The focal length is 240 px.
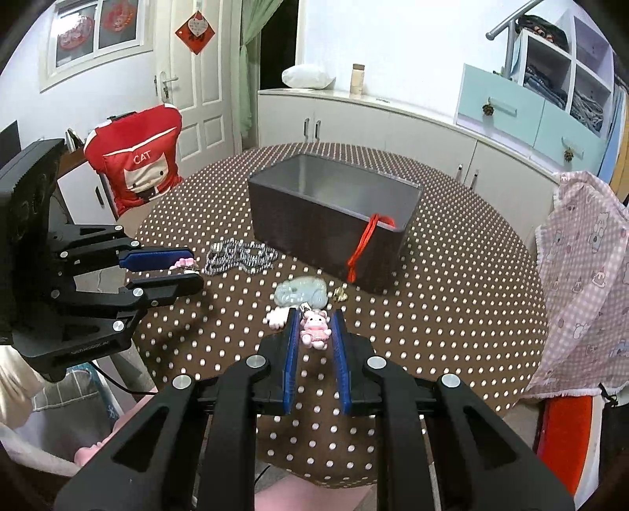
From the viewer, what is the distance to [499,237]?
0.279m

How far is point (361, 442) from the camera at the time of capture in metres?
0.113

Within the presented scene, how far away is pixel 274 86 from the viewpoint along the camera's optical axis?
6.480 feet

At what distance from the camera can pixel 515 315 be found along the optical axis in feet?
0.582

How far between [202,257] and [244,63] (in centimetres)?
243.7

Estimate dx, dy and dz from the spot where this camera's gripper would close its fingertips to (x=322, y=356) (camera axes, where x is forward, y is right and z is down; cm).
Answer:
(2.9, 0.5, 3.3)

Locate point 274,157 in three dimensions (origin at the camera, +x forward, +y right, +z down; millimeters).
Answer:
(422, -73, -184)

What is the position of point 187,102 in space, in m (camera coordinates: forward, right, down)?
(1.426, -0.991, -1.204)

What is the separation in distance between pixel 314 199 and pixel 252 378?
0.450 ft

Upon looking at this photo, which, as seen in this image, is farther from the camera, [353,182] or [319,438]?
[353,182]

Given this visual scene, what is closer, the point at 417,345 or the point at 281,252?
the point at 417,345

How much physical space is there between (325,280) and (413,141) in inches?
35.34

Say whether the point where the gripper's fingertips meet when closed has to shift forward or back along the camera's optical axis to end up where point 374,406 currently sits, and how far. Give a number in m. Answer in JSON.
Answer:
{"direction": "back", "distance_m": 0.068}

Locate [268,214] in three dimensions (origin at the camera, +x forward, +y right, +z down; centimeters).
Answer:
(21.2, -4.1, -3.7)

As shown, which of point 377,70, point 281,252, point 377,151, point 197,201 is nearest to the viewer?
point 281,252

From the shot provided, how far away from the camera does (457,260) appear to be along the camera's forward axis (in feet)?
0.785

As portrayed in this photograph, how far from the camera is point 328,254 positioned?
20.0cm

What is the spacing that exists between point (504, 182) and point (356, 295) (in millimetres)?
923

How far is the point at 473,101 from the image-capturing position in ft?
2.185

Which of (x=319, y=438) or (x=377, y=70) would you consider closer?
(x=319, y=438)

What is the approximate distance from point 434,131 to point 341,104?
42.4 centimetres

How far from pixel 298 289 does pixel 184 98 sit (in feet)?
6.514

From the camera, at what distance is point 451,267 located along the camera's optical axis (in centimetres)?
22.9

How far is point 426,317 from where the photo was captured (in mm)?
184

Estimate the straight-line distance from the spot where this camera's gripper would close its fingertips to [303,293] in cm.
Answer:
6.0

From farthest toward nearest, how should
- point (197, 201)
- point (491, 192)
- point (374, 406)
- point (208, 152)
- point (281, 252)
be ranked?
point (208, 152)
point (491, 192)
point (197, 201)
point (281, 252)
point (374, 406)

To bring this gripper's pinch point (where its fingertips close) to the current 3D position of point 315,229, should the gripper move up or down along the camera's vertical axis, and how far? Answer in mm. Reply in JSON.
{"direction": "up", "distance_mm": 58}
